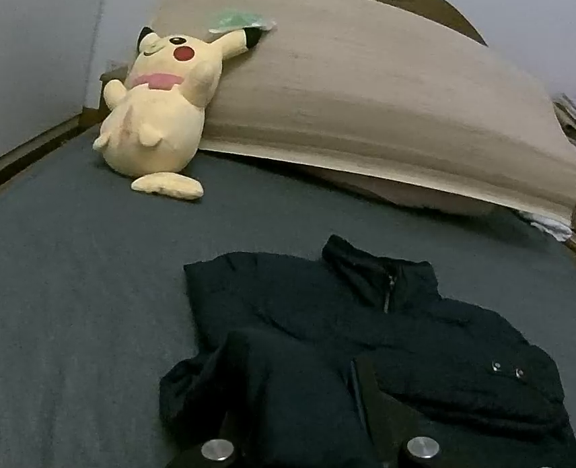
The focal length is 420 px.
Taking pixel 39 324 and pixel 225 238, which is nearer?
pixel 39 324

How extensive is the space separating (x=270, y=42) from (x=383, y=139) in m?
0.346

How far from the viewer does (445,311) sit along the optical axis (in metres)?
0.529

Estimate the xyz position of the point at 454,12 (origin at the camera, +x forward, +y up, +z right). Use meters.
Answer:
(1.600, 1.036, 0.742)

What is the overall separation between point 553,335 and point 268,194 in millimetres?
612

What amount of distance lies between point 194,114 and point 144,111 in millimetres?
93

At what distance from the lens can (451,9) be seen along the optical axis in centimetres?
159.7

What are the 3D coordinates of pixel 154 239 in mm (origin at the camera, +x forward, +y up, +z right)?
(557, -6, -186)

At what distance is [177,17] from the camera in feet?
2.974

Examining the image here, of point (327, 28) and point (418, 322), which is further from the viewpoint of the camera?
point (327, 28)

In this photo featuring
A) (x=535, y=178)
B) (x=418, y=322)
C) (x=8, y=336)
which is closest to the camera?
(x=8, y=336)

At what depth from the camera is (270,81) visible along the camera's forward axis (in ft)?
2.865

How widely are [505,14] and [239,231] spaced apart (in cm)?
185.6

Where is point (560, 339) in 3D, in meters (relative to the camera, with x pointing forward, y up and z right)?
(0.636, -0.191, 0.511)

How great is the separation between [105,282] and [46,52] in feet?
4.908

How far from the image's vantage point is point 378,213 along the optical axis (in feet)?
2.876

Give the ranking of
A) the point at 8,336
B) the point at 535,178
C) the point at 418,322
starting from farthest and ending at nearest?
the point at 535,178, the point at 418,322, the point at 8,336

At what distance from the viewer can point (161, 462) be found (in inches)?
11.33

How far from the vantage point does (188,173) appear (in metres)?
0.775

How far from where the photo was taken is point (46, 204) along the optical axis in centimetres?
55.0

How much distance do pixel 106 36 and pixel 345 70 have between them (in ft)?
4.710

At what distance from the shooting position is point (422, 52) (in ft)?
3.044

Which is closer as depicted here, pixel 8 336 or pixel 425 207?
pixel 8 336
